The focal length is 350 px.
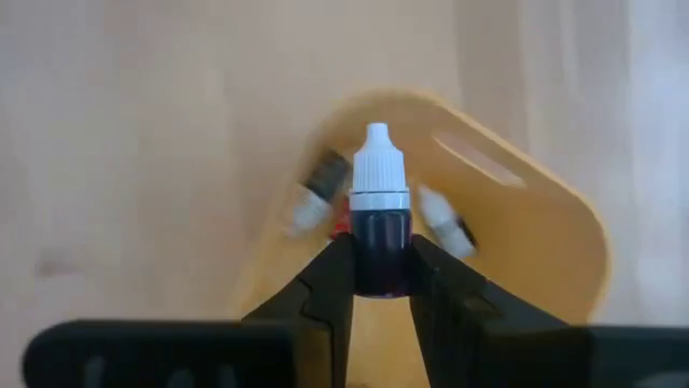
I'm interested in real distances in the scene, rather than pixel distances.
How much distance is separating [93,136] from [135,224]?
0.151 ft

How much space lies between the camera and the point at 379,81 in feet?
0.673

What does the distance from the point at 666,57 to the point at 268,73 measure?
0.314m

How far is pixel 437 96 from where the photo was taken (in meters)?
0.217

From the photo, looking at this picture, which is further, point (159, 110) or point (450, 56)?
point (450, 56)

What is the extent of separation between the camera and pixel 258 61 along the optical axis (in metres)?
0.184

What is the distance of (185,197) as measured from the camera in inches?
6.98

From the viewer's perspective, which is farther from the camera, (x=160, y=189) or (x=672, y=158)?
(x=672, y=158)

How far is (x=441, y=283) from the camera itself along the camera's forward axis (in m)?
0.074

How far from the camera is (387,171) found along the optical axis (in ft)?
0.331

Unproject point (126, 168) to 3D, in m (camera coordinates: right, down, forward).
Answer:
(-0.106, -0.012, 0.169)

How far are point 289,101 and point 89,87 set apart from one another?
9.4 centimetres

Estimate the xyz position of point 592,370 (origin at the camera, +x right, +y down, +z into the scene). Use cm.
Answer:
(2.6, 1.9, 3.6)

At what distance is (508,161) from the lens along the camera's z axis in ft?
0.491

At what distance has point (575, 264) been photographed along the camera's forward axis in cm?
15.9

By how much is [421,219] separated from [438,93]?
7.9 cm

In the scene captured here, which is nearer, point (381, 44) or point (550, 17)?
point (381, 44)
